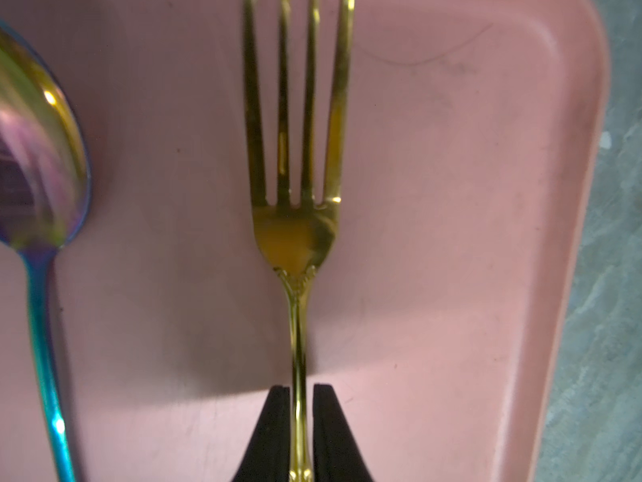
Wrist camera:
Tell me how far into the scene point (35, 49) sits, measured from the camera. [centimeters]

6.7 cm

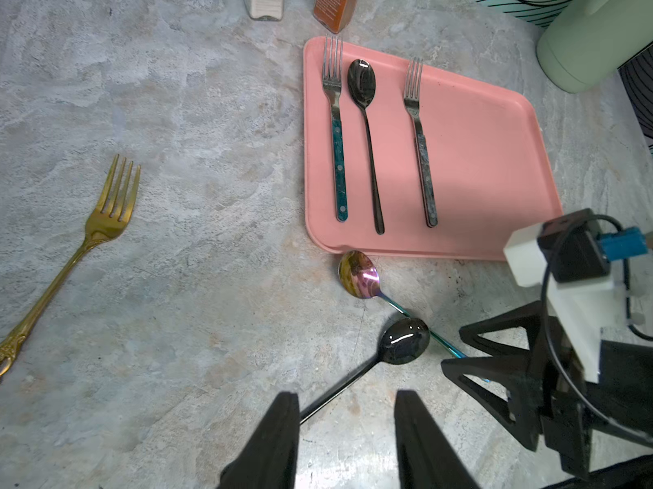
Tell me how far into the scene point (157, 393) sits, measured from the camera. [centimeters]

22.0 cm

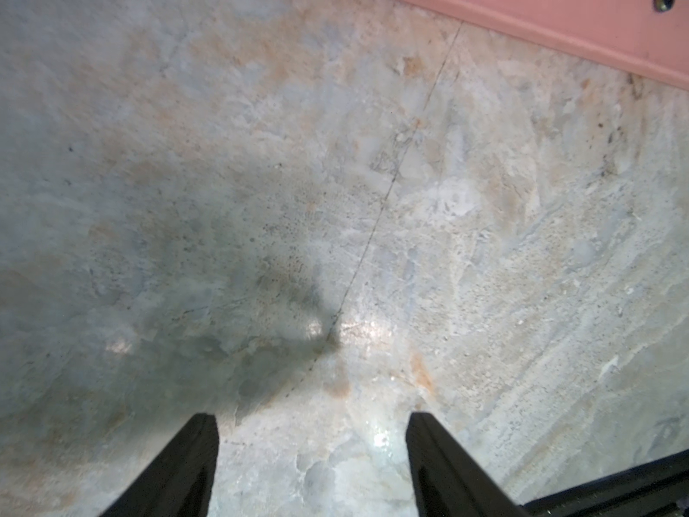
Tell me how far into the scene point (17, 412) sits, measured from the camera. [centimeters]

8.0 cm

